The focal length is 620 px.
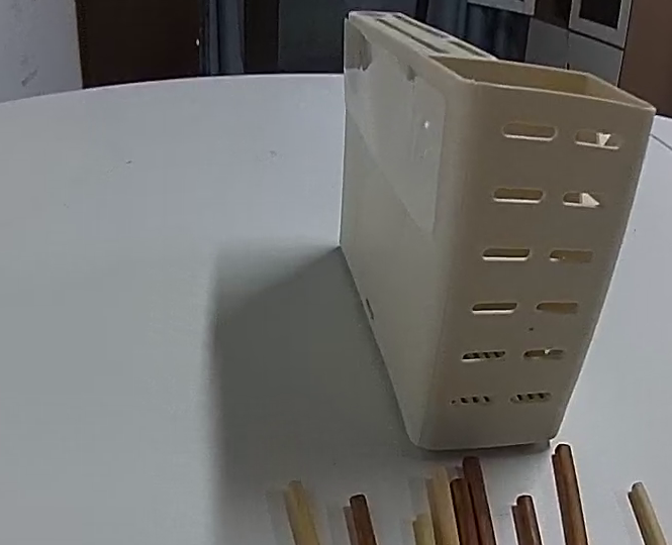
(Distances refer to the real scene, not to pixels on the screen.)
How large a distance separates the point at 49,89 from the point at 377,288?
1.74 metres

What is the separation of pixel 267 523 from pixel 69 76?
2.04 metres

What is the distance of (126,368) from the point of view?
312mm

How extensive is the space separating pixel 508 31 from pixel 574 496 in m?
3.12

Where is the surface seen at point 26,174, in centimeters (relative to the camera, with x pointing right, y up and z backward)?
(-28.9, 10.8, -54.1)

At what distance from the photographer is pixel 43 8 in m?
1.60

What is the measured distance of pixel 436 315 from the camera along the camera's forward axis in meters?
0.23

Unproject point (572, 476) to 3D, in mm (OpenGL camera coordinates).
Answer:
(109, -87, -256)

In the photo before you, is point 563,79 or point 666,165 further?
point 666,165

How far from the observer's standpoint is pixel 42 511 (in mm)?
230

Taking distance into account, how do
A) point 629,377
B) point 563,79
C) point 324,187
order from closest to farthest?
point 563,79 → point 629,377 → point 324,187

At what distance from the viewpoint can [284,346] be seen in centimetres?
33.1

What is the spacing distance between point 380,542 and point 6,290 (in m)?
0.29

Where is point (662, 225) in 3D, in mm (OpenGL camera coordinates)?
(303, 59, -527)

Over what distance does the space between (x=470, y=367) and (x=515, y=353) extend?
0.02 m

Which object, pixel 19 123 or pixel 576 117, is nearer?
pixel 576 117

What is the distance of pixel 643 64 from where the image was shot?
2079mm

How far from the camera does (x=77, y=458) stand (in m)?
0.26

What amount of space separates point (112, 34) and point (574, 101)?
217.9cm

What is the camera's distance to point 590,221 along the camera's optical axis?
0.21 m

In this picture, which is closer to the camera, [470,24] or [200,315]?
[200,315]

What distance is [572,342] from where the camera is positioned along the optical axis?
0.769 ft

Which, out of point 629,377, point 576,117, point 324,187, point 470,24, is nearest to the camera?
point 576,117
